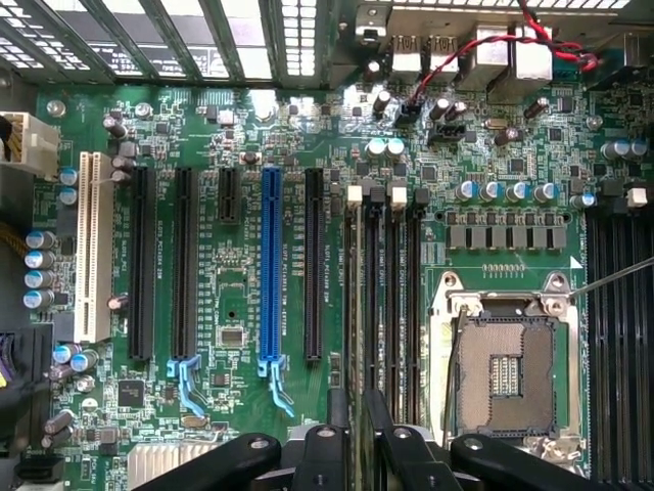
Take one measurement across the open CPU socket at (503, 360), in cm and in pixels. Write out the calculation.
Actual size ≈ 7.7 cm
Edges: (429, 360), (578, 361)
Size in the image = √((578 - 429)² + (361 - 360)²) = 149 px
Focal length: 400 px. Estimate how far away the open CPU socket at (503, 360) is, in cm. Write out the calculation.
Depth = focal length · actual size / size in the image = 400 · 7.7 / 149 = 20.7 cm
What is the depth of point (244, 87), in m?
0.201
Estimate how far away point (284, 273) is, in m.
0.199
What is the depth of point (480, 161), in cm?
20.6
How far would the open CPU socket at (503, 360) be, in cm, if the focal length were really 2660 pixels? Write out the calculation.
Depth = focal length · actual size / size in the image = 2660 · 7.7 / 149 = 137.5 cm
